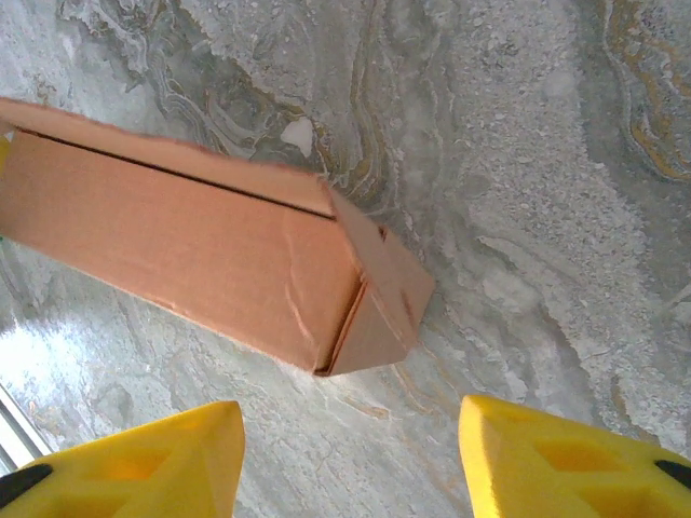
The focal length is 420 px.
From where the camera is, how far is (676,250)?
0.167 m

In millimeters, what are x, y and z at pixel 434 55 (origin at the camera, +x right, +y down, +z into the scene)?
(42, -98, 201)

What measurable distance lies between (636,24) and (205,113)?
0.718 feet

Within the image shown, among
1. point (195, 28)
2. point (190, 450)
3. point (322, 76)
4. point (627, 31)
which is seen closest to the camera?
point (190, 450)

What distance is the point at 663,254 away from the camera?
0.553 ft

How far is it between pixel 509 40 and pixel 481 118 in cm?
3.6

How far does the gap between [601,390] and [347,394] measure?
0.386 feet

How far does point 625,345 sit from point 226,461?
0.548 feet

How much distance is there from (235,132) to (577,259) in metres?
0.190

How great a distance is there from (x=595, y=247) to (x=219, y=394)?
0.704 ft

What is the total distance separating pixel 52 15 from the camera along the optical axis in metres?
0.301

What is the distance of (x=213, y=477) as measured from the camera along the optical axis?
76mm

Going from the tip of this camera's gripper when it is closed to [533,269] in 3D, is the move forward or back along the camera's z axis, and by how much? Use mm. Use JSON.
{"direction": "forward", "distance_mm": 93}

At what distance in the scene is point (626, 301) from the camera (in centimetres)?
17.4

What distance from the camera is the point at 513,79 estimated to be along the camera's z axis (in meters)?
0.188

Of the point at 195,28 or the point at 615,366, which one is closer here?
the point at 615,366

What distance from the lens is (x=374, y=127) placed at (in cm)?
21.3

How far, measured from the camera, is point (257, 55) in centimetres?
23.7

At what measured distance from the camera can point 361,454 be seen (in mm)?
219

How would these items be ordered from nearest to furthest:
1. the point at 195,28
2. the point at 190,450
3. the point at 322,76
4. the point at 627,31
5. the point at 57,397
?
the point at 190,450 < the point at 627,31 < the point at 322,76 < the point at 195,28 < the point at 57,397

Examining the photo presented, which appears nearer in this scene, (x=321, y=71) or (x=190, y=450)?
(x=190, y=450)

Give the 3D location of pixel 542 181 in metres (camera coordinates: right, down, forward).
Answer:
(0.086, -0.034, 0.185)

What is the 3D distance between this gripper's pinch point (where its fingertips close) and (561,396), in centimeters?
13.2

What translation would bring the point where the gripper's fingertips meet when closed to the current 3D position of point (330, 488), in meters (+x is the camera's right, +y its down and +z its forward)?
(-0.010, 0.088, 0.132)

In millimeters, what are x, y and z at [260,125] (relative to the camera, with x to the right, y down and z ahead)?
(-49, -76, 238)

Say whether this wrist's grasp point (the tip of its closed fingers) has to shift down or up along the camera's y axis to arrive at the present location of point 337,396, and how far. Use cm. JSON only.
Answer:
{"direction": "down", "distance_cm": 3.7}

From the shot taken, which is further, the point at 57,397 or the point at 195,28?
the point at 57,397
